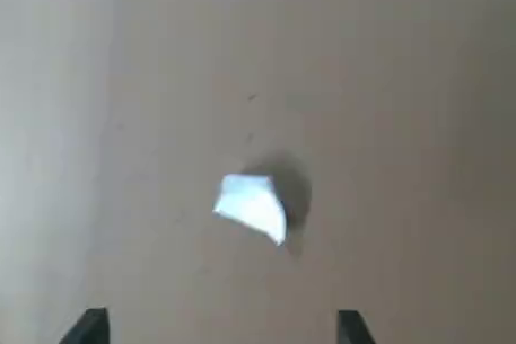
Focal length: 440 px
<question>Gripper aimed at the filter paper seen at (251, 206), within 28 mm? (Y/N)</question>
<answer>Y</answer>
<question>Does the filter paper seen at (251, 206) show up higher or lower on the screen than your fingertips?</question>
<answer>higher</answer>
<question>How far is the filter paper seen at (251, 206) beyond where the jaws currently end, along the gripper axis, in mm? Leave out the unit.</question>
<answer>235</answer>
